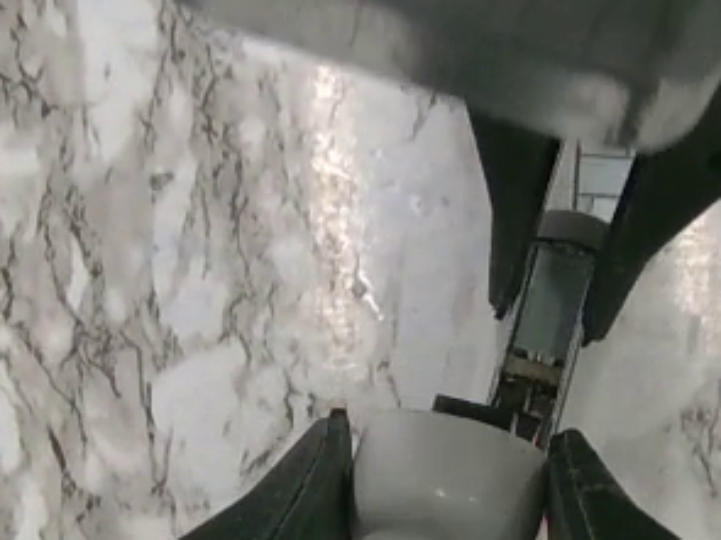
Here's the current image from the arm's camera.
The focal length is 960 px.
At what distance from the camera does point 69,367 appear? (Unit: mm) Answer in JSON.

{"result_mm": 294}

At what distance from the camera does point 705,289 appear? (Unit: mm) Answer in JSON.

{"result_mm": 283}

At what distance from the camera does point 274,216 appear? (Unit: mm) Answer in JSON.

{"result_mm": 300}

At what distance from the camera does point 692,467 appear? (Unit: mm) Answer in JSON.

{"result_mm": 270}

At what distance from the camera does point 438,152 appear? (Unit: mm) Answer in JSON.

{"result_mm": 301}

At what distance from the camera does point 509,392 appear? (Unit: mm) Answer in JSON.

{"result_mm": 212}

